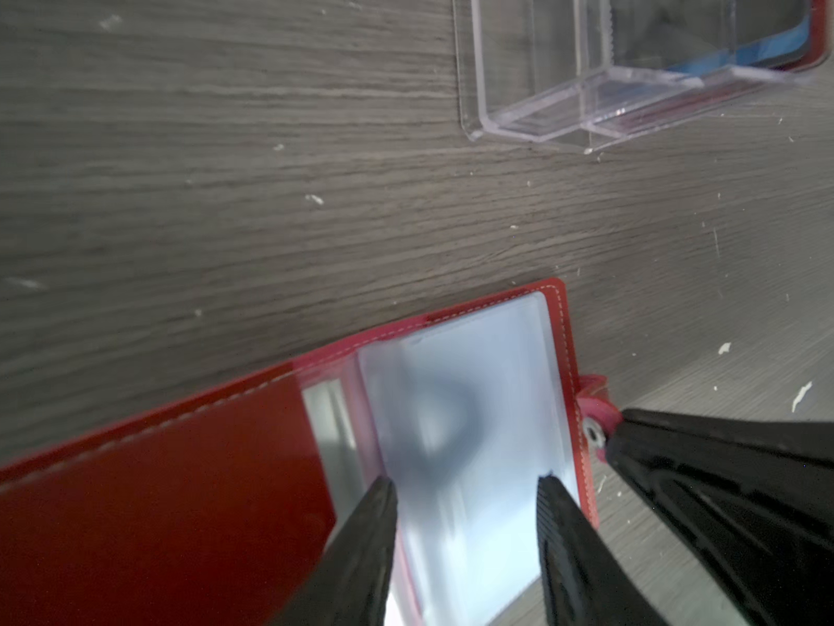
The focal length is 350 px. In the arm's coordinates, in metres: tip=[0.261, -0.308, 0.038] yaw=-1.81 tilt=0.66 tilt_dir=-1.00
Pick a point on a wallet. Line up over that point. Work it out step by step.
Wallet: at (174, 518)
Where the gripper would land: (430, 476)
Offset right in the picture ≈ -0.065 m
Offset up in the picture ≈ 0.002 m
Picture right, in the arm's axes = (cos(yaw), sin(yaw)) = (cos(-1.81), sin(-1.81)) = (-0.237, -0.972)
Picture up, in the arm's axes = (-sin(yaw), cos(yaw)) = (0.972, -0.237)
Move = offset right × picture right + offset up × picture up = -0.065 × (-0.237, -0.972) + 0.002 × (0.972, -0.237) = (0.017, 0.063) m
Target = tip + move = (0.261, -0.308) + (0.017, 0.063) = (0.278, -0.245) m
Distance to move = √(0.017² + 0.063²) = 0.065 m
Lined up before moving (within 0.02 m)? 0.065 ≥ 0.02, so no
